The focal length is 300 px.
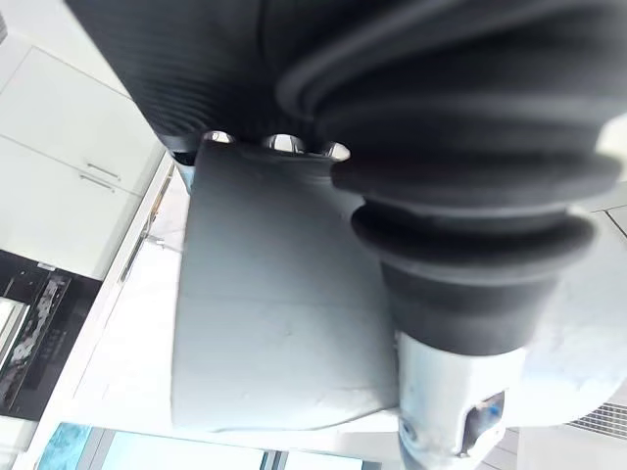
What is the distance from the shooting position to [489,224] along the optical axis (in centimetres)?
5.3

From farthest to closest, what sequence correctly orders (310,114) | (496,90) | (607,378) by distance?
(607,378)
(310,114)
(496,90)

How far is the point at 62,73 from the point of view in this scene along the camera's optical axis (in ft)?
3.63

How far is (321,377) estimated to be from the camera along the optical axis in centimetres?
7.7

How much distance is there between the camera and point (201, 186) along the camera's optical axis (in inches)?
3.02

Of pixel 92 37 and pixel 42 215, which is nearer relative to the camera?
pixel 92 37

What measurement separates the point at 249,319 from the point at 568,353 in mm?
92

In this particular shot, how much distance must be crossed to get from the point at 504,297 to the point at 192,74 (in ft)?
0.27

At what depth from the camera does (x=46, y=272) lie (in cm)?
104.7

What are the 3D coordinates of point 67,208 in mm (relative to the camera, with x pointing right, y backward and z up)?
(-947, -1090, 126)

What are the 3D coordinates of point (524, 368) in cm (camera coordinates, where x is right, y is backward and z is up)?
(5.8, -8.5, -3.6)

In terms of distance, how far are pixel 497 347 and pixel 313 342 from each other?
0.137 feet

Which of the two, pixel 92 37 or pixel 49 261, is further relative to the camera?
pixel 49 261

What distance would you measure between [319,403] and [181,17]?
8.9 cm

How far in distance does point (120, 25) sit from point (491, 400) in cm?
11.2

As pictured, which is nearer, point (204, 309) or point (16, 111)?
point (204, 309)

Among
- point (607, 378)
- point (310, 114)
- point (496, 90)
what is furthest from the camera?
point (607, 378)

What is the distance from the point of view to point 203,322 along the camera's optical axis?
0.07 m

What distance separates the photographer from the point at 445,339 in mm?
64

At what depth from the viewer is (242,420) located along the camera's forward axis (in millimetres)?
76

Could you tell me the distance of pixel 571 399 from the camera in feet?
0.30

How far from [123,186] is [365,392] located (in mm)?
1384

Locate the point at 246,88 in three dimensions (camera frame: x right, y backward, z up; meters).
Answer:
(-0.018, -0.070, 0.036)
